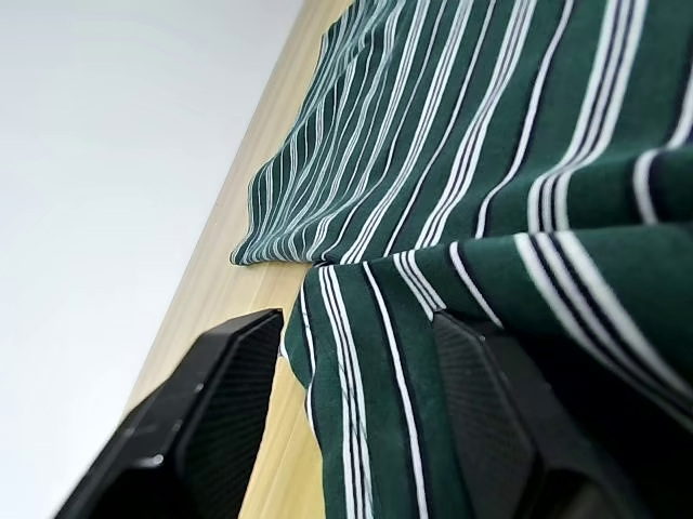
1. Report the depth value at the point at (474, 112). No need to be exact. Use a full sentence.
From where the picture was taken, the point at (474, 112) is about 13 centimetres away.
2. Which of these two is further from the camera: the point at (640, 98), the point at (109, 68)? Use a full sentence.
Between the point at (640, 98) and the point at (109, 68), the object deeper in the scene is the point at (109, 68).
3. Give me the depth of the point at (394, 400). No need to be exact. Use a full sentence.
The scene depth at the point at (394, 400) is 11 centimetres.
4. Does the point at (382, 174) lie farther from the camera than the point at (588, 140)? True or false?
True.
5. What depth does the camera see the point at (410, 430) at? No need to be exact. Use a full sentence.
Along the camera's viewing axis, the point at (410, 430) is 10 centimetres out.
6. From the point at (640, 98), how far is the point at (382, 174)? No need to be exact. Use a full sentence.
Going straight from the point at (640, 98) to the point at (382, 174) covers 11 centimetres.
